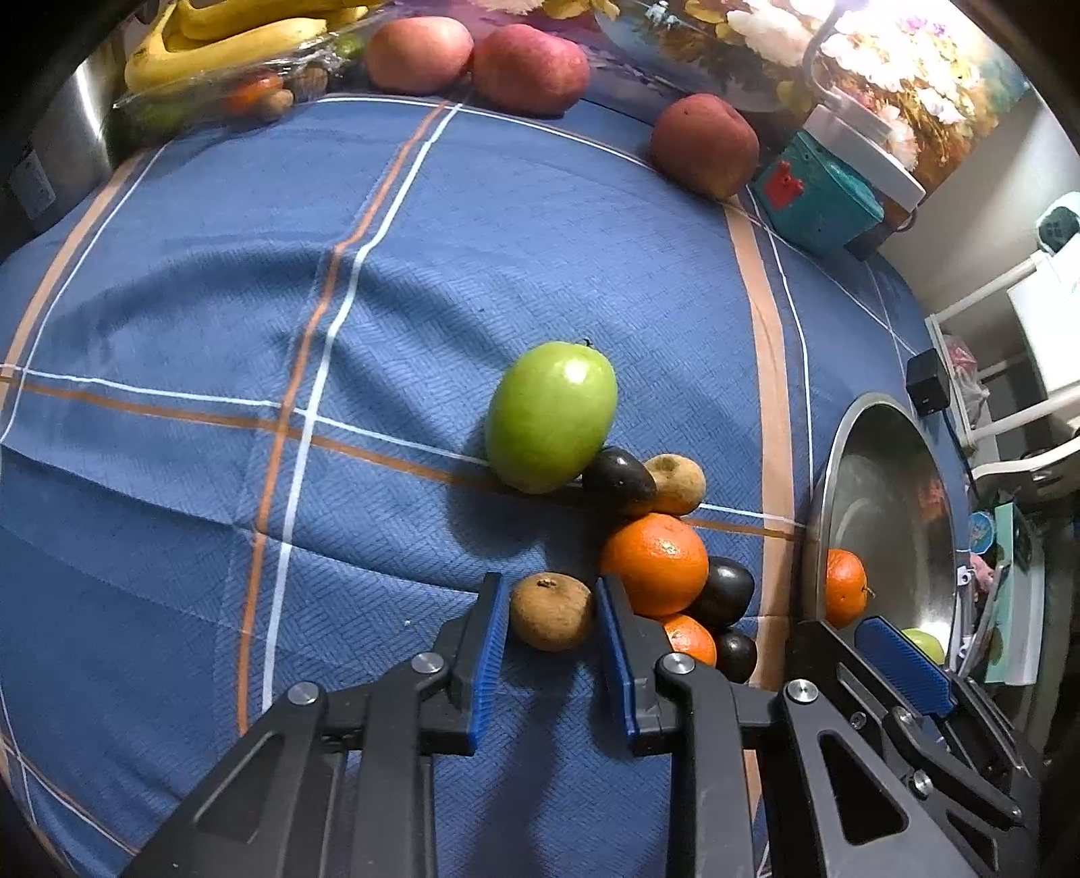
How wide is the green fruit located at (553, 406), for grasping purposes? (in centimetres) About 3.7 cm, judging by the image.
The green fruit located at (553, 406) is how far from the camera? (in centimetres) It's 12.0 cm away.
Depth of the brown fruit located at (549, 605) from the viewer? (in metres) 0.119 m, roughly.
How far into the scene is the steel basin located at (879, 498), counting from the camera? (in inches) I'd say 8.8 in.
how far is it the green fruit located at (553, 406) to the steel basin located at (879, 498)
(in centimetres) 25.7 cm or so.
